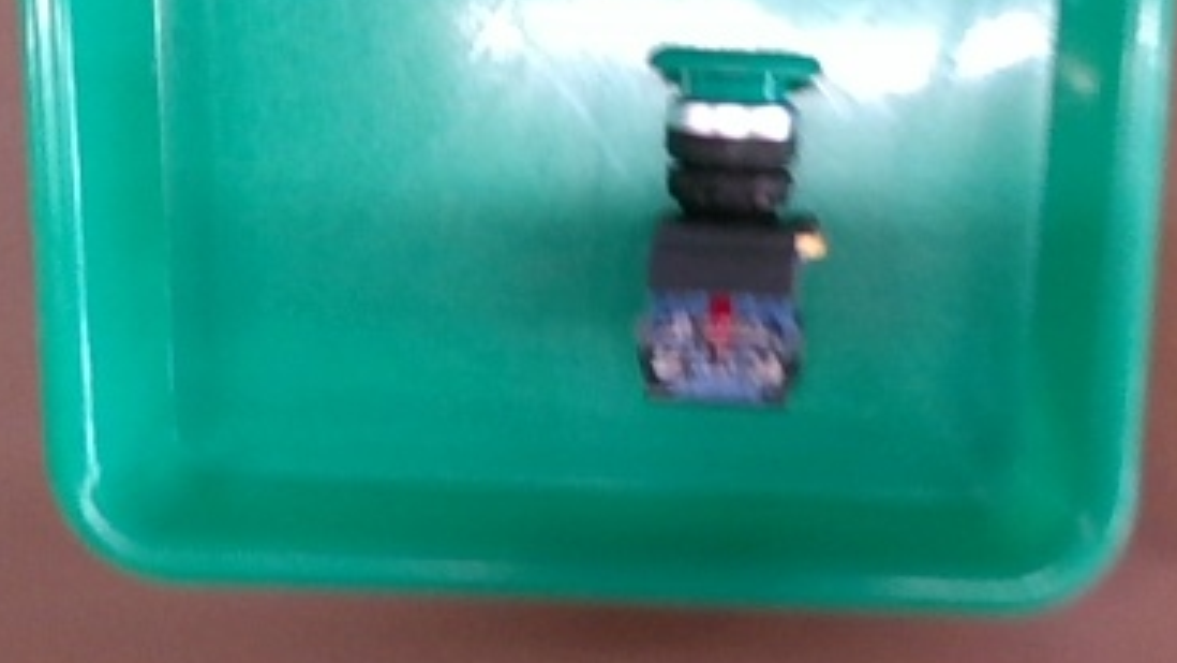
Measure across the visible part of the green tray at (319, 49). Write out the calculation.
Real size ≈ 25.2 cm
Edge pixels: (27, 90), (1165, 90)
Apparent size = 1165 - 27 = 1138 px
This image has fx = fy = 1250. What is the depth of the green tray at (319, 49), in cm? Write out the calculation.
Depth = focal length * real size / apparent size = 1250 * 25.2 / 1138 = 27.7 cm
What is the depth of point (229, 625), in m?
0.320
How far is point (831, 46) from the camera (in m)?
0.292
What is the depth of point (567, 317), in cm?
30.4
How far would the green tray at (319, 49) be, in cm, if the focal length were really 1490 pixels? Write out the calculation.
Depth = focal length * real size / apparent size = 1490 * 25.2 / 1138 = 33.0 cm
